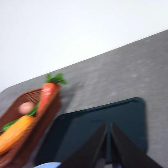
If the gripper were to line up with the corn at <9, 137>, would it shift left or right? left
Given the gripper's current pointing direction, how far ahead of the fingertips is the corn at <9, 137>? 26.0 cm
